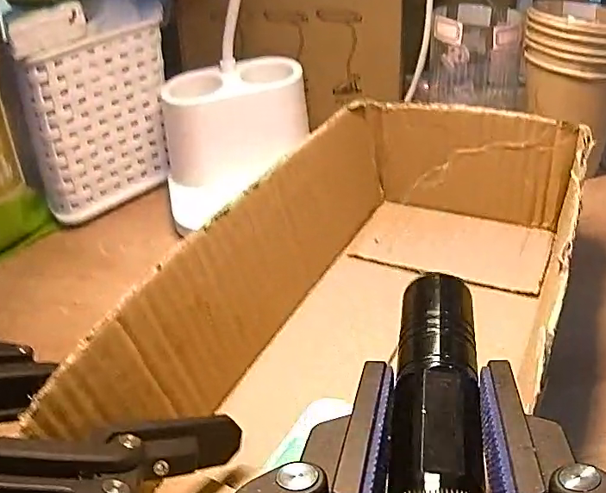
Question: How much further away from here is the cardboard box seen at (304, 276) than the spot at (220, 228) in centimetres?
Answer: approx. 5.2 centimetres

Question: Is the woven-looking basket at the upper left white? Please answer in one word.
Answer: Yes

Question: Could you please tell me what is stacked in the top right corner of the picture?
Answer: It is a stack of paper cups.

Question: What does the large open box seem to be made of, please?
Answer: It seems to be made of corrugated cardboard.

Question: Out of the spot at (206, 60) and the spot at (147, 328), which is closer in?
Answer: the spot at (147, 328)

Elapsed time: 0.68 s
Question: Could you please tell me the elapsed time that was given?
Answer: The elapsed time given is 0.68 s.

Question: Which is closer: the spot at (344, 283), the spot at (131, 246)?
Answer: the spot at (344, 283)

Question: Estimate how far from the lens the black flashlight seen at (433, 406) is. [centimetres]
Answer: approx. 10.6 centimetres

